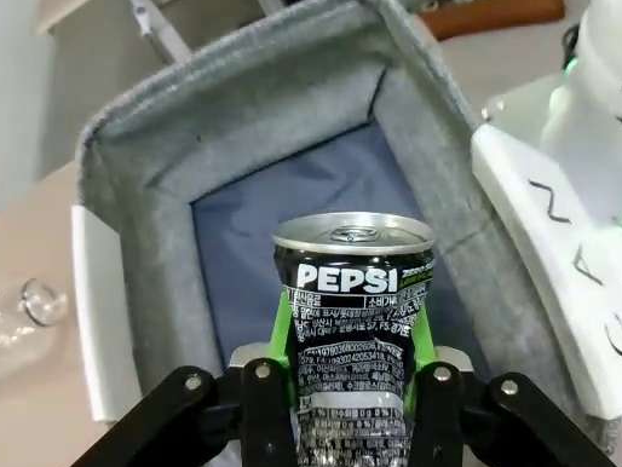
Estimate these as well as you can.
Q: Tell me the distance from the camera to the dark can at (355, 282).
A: ~12.0 centimetres
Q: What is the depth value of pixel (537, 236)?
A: ~16.1 centimetres
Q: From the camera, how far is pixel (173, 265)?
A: ~30.4 centimetres
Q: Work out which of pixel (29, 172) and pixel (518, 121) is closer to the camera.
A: pixel (518, 121)
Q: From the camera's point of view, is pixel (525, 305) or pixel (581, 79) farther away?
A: pixel (581, 79)
